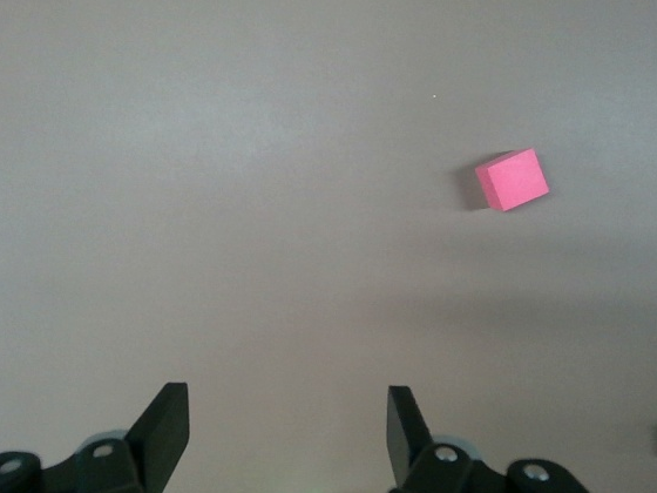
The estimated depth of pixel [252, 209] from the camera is 658 mm.
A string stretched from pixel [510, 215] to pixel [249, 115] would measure 390 mm.
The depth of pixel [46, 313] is 707 mm.
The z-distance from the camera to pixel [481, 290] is 654 mm.
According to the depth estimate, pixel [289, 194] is 651 mm from the camera.
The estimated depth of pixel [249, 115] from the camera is 637 mm.
